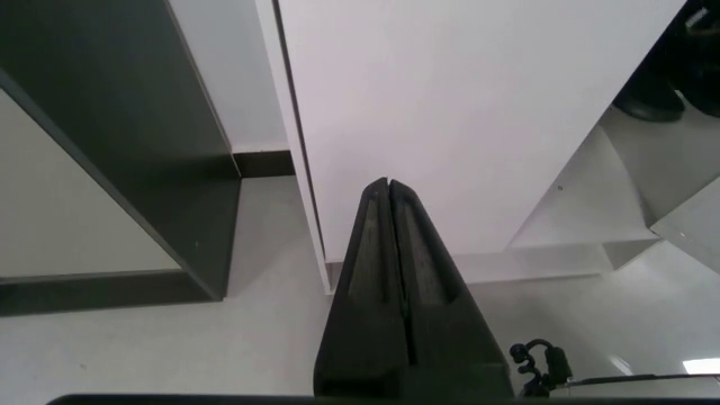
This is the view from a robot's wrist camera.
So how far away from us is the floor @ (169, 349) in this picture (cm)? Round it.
Somewhere near 48 centimeters.

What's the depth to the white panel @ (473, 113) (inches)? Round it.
10 inches.

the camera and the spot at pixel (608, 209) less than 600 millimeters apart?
Yep.

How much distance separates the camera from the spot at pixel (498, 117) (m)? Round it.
The depth is 0.25 meters.

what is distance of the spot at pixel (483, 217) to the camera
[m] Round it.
0.36 meters or so.

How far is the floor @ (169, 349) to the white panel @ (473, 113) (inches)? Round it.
Looks like 18 inches.

